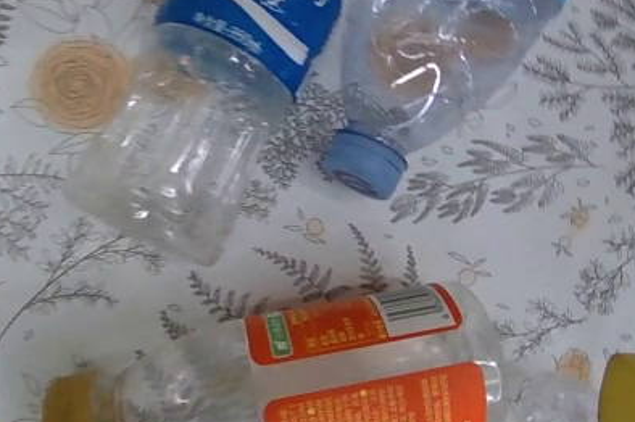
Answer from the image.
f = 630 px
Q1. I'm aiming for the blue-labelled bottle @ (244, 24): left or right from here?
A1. left

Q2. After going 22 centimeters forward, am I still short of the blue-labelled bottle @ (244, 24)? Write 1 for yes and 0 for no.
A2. 0

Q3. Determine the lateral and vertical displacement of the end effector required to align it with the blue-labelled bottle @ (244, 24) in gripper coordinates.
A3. left by 1.2 centimeters; up by 2.0 centimeters

